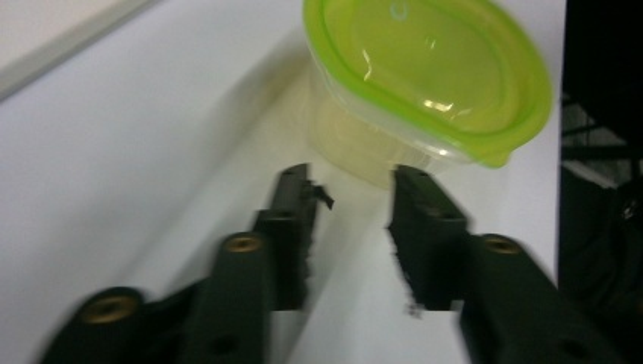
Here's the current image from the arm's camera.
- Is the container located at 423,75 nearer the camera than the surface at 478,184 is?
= yes
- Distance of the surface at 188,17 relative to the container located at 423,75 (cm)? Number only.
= 14.6
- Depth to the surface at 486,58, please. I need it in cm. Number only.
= 14.1
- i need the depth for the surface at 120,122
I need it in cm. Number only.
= 14.6
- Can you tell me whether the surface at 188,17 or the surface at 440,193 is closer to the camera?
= surface at 440,193
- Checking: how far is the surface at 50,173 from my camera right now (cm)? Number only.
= 12.8
